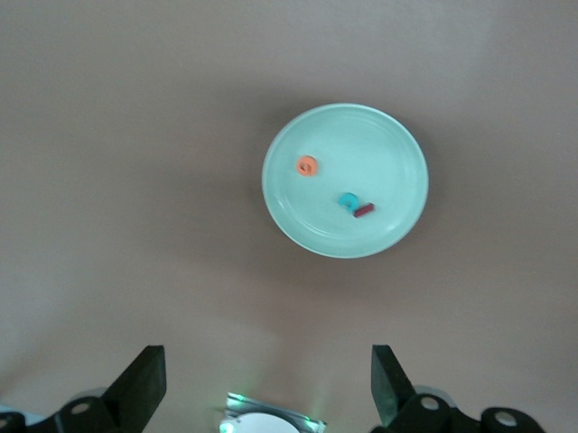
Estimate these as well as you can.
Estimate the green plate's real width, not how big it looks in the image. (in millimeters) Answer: 197 mm wide.
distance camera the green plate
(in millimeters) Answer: Maybe 424 mm.
